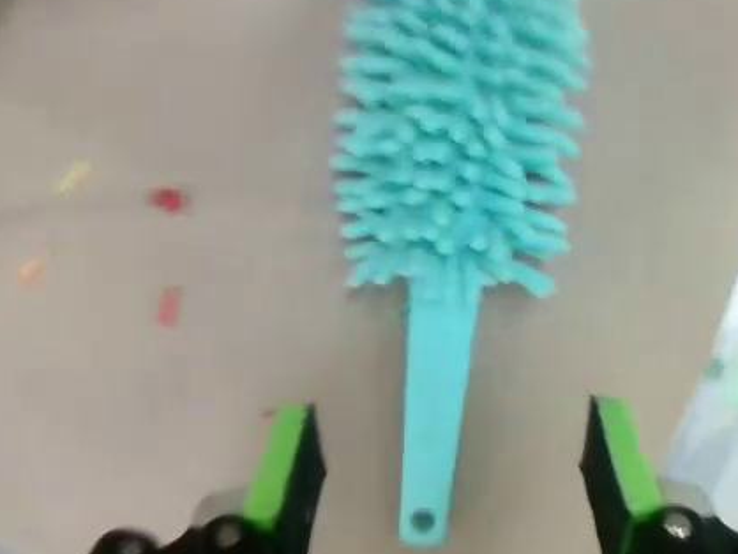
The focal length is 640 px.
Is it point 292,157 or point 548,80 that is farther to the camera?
point 292,157

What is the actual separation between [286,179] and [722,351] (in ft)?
1.233

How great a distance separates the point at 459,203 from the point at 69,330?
215mm

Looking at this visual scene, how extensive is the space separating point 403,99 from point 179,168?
11.9 centimetres

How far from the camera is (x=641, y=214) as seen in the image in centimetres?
31.6

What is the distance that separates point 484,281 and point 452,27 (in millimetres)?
121

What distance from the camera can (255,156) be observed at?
0.314 metres

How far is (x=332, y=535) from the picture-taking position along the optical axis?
0.327 meters

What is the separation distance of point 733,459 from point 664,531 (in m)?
0.422

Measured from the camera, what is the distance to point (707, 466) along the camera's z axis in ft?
1.459

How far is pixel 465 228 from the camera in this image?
29.2 cm

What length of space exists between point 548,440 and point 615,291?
8.7cm

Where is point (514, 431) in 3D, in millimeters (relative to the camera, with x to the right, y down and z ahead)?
(75, 82, 324)

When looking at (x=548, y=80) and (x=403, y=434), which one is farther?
(x=403, y=434)

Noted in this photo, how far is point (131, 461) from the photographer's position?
0.325 meters

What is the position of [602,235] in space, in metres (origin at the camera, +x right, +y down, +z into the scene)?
(0.121, -0.022, 0.317)

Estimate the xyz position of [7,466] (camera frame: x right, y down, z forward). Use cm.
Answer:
(-21.5, 11.0, 32.6)

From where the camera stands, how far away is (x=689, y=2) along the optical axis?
30.7 centimetres

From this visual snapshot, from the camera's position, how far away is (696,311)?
0.320 metres

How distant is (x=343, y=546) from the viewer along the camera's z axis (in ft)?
1.075

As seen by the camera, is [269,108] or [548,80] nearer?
[548,80]
